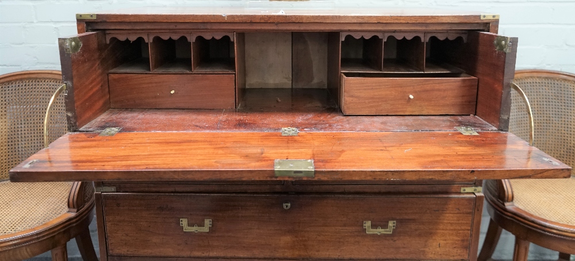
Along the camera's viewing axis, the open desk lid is 1.27 m out.
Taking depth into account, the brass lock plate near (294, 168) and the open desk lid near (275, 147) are 0.11 m apart.
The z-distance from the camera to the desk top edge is 1.40 m.
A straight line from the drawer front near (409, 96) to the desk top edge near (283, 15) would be 0.34 m long.
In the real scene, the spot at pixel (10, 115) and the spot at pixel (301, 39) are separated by 0.81 m, point to point.
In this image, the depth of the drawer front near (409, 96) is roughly 1.47 m.
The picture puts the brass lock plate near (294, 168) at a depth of 1.16 m.
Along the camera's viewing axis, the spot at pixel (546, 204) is 1.62 m out.
